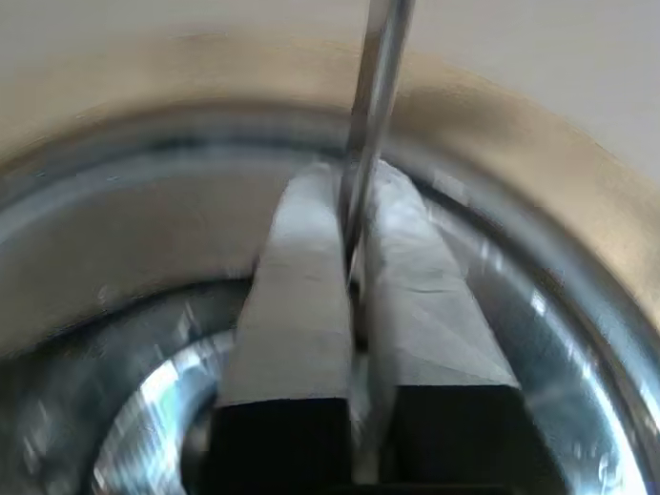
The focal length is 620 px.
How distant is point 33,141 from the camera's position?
16.3 centimetres

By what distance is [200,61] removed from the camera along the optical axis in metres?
0.169

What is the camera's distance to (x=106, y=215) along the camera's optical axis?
163mm

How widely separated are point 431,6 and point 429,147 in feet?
0.181

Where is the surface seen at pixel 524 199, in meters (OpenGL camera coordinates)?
(0.050, 0.012, -0.162)

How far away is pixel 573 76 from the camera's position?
18.7 cm

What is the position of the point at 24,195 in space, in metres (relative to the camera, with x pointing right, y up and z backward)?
(-0.082, 0.014, -0.161)

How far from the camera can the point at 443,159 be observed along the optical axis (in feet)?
0.544

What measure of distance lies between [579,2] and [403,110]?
73 millimetres

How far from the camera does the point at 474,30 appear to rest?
0.190 m

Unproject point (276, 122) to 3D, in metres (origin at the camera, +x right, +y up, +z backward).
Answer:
(-0.015, 0.034, -0.169)

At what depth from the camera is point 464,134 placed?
0.167 m

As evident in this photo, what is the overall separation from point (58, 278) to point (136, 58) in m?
0.064

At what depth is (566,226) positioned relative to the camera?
0.533ft

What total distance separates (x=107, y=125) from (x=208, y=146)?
0.093 feet

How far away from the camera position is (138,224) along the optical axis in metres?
0.163

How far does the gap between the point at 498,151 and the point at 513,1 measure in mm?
59

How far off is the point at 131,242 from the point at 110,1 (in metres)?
0.085
